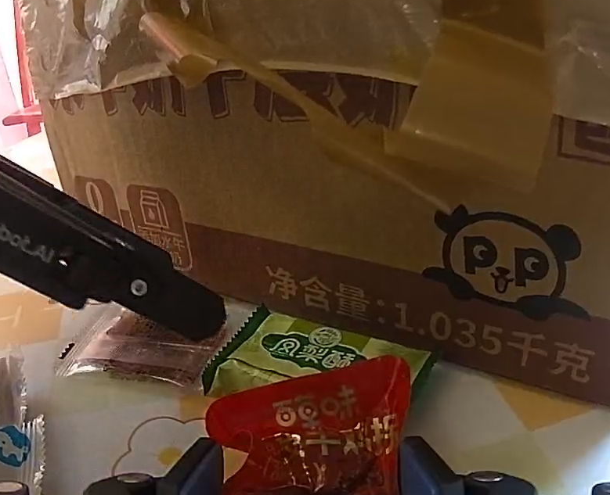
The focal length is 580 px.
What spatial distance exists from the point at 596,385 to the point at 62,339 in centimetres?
22.5

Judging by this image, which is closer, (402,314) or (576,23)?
(576,23)

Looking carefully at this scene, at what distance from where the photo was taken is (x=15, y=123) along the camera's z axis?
92.9cm

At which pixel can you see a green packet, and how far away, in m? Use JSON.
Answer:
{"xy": [311, 350], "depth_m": 0.201}

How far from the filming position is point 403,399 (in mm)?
147

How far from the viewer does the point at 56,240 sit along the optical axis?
137mm

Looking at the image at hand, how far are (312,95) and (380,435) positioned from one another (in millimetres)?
109

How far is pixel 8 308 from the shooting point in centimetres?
28.3

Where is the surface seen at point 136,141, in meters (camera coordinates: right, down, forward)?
(-0.073, -0.047, 0.247)

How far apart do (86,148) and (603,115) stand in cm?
22.9

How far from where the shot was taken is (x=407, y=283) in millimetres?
202

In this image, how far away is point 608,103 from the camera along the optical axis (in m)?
0.14

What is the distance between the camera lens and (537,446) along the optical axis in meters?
0.17

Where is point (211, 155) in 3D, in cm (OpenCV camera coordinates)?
(-3.6, -3.6, 22.5)

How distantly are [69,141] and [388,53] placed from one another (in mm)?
182

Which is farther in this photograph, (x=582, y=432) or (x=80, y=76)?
(x=80, y=76)

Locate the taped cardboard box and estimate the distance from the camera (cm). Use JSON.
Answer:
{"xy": [389, 30], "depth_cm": 15.8}

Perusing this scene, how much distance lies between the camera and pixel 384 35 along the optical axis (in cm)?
16.0

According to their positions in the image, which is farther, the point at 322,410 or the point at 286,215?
the point at 286,215
